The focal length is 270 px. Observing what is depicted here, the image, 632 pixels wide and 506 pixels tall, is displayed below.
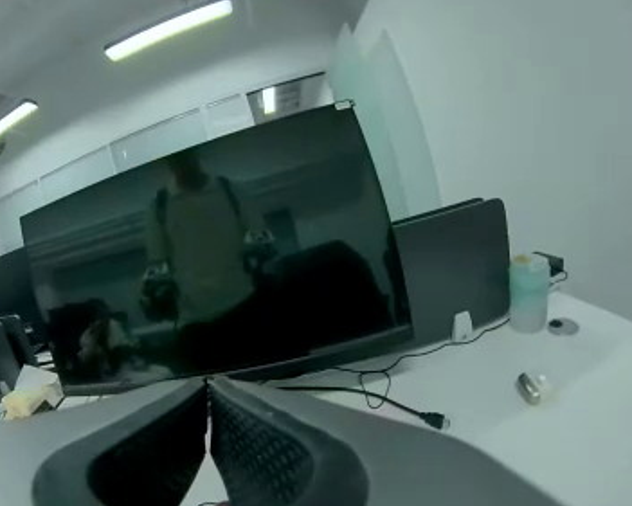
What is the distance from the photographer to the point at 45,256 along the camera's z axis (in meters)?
0.302

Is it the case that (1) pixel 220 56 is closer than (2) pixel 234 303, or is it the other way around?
(2) pixel 234 303

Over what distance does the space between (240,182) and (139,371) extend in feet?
1.087

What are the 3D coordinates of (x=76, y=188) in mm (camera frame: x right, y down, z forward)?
(-2720, -783, 2273)

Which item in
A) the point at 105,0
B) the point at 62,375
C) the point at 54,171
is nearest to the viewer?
the point at 62,375

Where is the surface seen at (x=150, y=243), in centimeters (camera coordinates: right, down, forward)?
(-23.3, -1.2, 33.7)

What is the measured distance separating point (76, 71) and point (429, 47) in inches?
141.20

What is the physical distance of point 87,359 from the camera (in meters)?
0.323

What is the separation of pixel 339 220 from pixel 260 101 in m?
2.898

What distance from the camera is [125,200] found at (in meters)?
0.328

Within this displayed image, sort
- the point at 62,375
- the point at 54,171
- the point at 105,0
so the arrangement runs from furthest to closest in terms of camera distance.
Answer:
the point at 54,171 > the point at 105,0 > the point at 62,375

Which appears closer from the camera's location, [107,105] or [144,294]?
[144,294]

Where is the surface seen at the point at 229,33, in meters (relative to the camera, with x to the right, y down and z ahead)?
(-0.736, -2.364, 2.323)

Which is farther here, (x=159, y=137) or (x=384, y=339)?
(x=159, y=137)

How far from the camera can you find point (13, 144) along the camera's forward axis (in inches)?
75.06

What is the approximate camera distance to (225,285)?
359mm

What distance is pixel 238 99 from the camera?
249.1 cm

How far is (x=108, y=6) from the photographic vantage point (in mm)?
1538

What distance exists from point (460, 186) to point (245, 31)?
2.543 m

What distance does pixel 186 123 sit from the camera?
242.5cm

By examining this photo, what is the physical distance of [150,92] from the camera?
2266 millimetres

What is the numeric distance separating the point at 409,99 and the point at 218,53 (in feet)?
6.449

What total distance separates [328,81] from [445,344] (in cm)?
292.8
